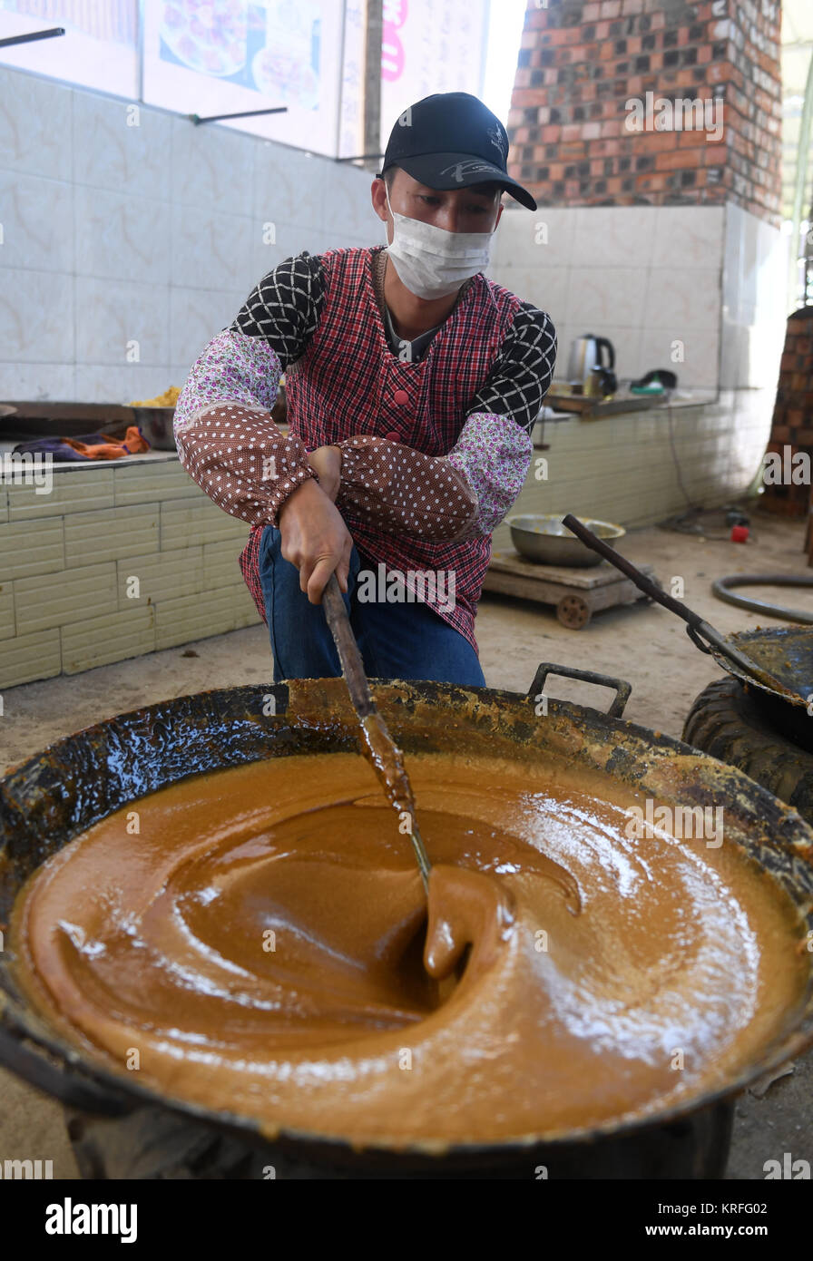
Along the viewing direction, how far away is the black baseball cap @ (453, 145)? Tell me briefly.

In this image, the depth of the black baseball cap @ (453, 145) is roughly 1.843 metres.

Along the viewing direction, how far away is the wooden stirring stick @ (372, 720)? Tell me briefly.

In this image, the depth of the wooden stirring stick @ (372, 720) is roughly 1.494 metres.

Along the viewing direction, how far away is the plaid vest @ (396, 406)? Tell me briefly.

In this image, the depth of the plaid vest @ (396, 406) is roughly 2.046 metres.

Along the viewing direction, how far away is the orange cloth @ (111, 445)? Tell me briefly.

In this image, the depth of the orange cloth @ (111, 445) is roughly 2.987 metres.

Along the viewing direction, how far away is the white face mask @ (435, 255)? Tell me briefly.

In this image, the depth of the white face mask @ (435, 255) is roughly 1.920 metres.

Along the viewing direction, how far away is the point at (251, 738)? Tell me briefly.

In this image, the depth of the point at (251, 738) is roughly 1.691 metres.

